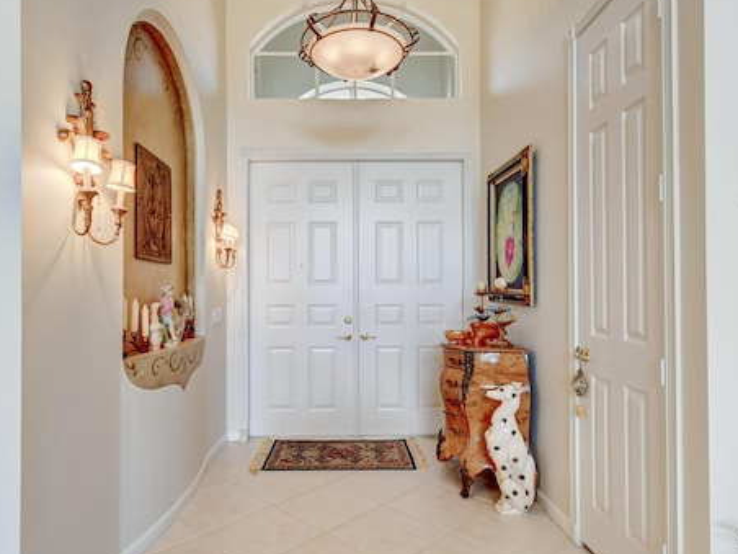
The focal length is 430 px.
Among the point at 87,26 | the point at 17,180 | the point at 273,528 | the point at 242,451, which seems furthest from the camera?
the point at 242,451

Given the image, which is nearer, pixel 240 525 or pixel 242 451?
pixel 240 525

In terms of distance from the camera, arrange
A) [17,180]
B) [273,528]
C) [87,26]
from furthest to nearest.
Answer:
[273,528], [87,26], [17,180]

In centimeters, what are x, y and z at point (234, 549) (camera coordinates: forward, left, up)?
(211, 67, -135)

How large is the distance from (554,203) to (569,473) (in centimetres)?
147

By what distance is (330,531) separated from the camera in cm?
229

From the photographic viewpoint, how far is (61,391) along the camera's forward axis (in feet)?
5.07

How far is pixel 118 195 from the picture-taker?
1787 millimetres

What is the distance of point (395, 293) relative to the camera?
12.6 ft

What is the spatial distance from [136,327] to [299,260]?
1.71m

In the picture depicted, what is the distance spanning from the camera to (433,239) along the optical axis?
3883 mm

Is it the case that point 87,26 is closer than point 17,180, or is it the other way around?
point 17,180

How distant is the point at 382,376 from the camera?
3842 mm

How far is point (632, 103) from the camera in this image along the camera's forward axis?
1843 millimetres

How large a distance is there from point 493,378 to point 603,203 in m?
1.17

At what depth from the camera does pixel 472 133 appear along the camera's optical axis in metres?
3.86

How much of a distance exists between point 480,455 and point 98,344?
7.09 ft

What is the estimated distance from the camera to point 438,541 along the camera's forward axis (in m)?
2.22

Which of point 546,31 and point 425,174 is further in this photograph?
point 425,174

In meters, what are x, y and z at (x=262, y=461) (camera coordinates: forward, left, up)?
(3.22, 0.81, -1.39)

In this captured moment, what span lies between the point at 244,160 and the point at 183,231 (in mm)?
1076

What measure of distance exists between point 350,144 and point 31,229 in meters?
2.78

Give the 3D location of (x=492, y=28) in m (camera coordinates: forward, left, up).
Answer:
(3.56, -0.98, 1.99)
